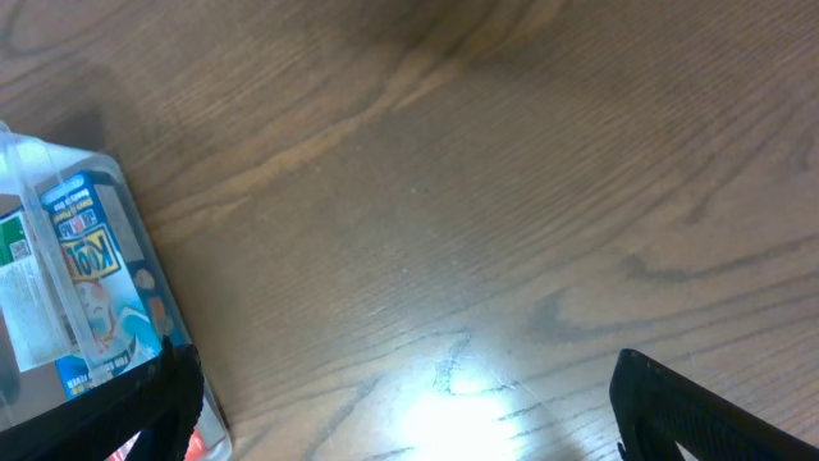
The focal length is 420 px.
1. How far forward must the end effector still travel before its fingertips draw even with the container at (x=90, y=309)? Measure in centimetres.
Around 20.8 centimetres forward.
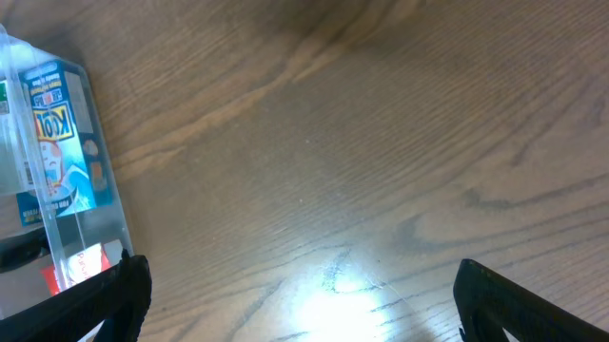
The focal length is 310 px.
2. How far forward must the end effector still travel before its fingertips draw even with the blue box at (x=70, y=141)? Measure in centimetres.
Around 24.6 centimetres forward.
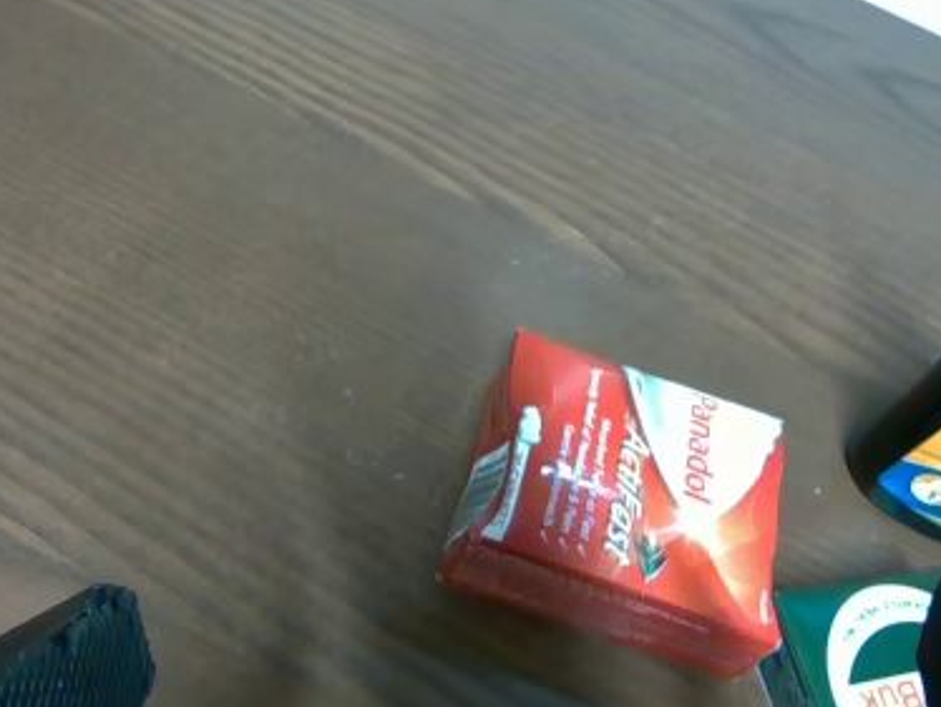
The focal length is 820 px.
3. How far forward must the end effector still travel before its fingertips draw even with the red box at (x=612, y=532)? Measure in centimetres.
Around 9.2 centimetres forward.
